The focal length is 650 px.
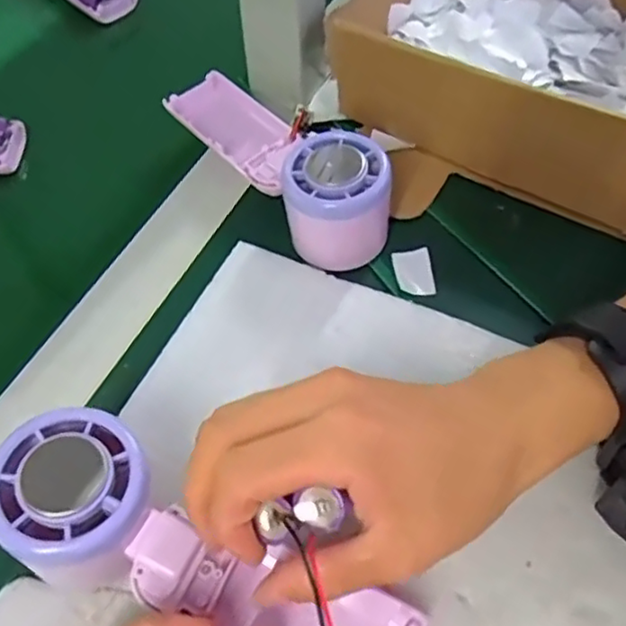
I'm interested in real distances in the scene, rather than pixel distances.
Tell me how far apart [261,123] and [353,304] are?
0.139 metres

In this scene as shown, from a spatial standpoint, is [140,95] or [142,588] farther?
[140,95]

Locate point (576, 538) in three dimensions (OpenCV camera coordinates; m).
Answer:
(0.109, 0.094, 0.269)

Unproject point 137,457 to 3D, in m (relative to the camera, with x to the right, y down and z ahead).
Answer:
(-0.065, 0.054, 0.241)

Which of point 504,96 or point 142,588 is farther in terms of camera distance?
point 504,96

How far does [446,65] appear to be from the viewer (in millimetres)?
346

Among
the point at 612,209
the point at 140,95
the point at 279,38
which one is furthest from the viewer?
the point at 140,95

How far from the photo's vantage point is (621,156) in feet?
1.097

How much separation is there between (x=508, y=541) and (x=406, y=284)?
14.3 centimetres

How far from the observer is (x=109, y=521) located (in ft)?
0.750

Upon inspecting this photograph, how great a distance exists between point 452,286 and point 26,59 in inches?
16.95

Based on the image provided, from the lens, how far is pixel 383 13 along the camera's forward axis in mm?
435

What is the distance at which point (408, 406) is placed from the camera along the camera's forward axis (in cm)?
22.7

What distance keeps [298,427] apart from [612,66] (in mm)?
367

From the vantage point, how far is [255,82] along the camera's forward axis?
16.95 inches

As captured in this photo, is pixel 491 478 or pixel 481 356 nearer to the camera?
pixel 491 478

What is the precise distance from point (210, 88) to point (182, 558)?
0.290 m

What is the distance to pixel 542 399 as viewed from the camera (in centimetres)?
24.7

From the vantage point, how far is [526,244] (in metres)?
0.370

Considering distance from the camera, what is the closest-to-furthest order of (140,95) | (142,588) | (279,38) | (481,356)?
1. (142,588)
2. (481,356)
3. (279,38)
4. (140,95)

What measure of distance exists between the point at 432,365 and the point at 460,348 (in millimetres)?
17

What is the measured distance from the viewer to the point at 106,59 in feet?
1.867

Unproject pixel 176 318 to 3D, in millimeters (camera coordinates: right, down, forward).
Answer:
(-71, 3, 336)
